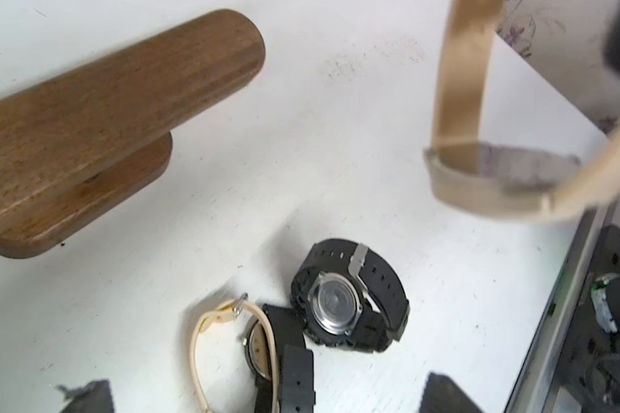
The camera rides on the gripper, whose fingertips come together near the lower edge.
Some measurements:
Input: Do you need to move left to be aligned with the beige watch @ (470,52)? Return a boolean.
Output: false
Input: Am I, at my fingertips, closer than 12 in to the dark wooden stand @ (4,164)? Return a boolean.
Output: true
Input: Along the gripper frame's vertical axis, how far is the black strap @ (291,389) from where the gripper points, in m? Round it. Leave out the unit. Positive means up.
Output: -0.12
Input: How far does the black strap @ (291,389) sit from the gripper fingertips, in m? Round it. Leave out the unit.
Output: 0.15
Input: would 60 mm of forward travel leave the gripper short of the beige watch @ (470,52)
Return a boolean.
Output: false
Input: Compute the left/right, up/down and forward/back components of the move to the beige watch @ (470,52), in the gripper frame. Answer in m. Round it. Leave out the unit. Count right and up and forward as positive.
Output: 0.05, 0.07, 0.04
